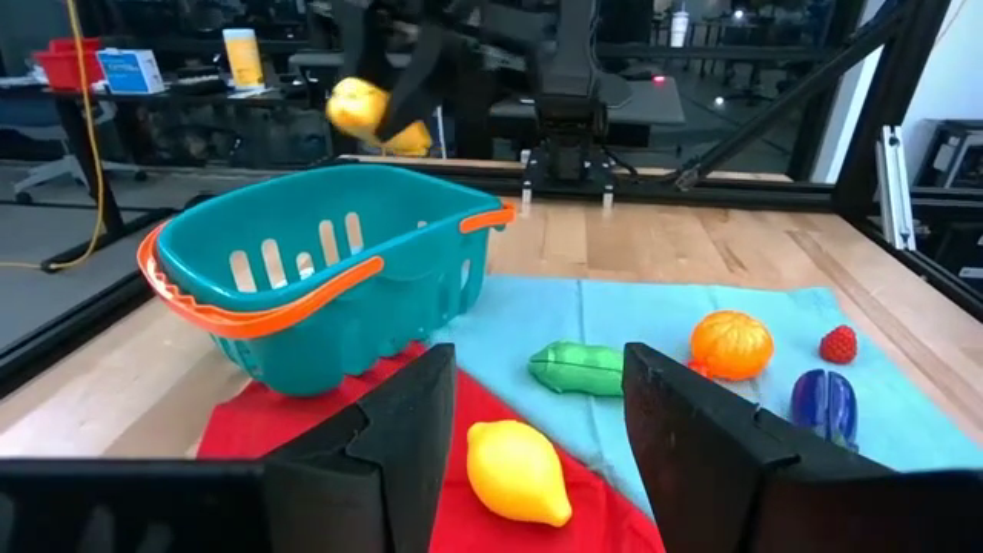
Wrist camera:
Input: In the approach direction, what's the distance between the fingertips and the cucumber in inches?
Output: Still 7.2 in.
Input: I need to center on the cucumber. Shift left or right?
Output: Should be right.
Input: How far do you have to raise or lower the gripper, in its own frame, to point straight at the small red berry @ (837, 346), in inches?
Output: Move the gripper 4.3 in down.
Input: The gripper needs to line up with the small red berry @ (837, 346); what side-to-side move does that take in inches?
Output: That's 9.2 in right.
